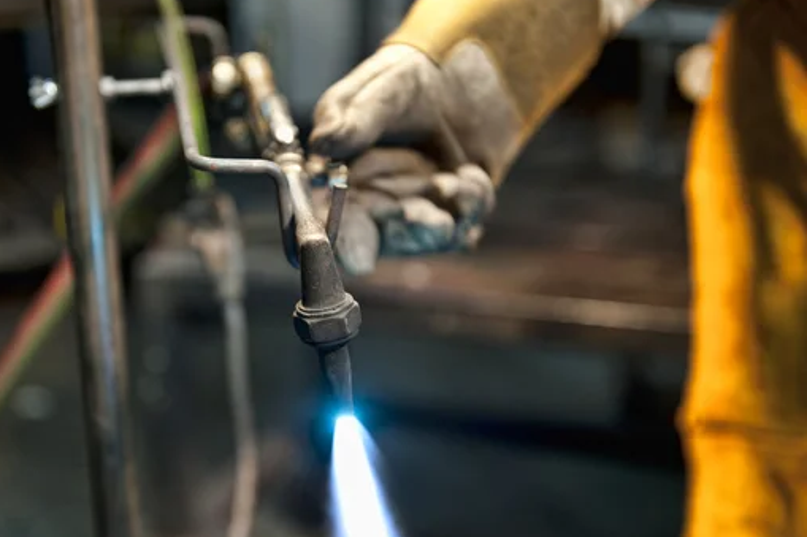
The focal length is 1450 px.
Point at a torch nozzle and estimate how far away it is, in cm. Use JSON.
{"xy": [338, 377], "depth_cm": 73.2}
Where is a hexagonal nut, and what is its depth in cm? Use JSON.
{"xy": [328, 325], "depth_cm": 71.4}
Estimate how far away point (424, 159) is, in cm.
99.2
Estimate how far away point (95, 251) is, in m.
0.888
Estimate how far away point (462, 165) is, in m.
0.994
